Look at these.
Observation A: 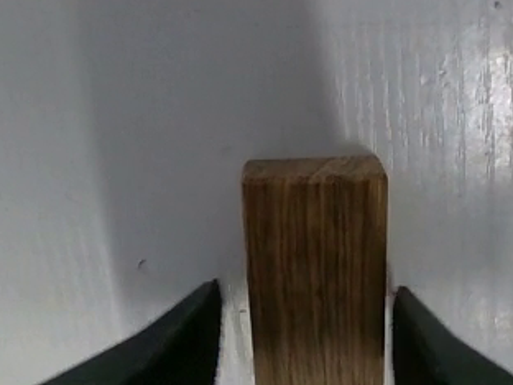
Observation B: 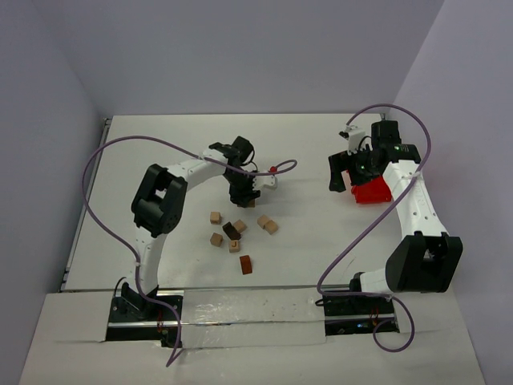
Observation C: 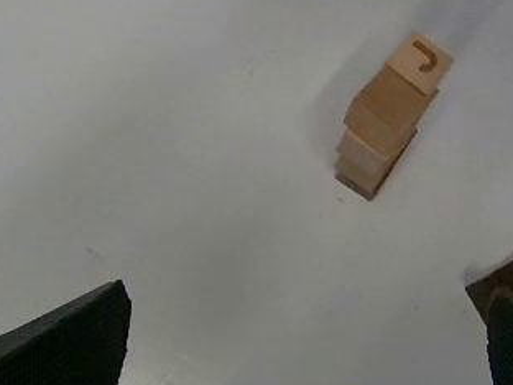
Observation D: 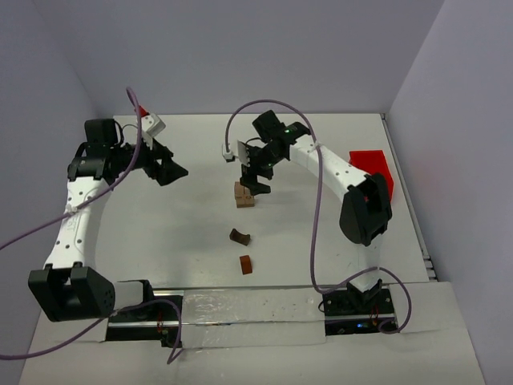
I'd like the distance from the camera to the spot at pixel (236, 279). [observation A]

about 154 mm

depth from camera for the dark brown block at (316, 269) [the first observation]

about 135 mm

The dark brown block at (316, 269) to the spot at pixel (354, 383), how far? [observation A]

about 31 mm

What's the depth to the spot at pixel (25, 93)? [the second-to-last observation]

about 448 mm

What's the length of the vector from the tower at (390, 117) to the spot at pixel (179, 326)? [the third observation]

about 181 mm

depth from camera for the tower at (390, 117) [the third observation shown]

about 343 mm

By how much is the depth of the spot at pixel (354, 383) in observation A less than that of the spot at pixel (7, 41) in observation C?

315 mm

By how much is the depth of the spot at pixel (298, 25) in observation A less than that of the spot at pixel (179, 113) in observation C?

317 mm

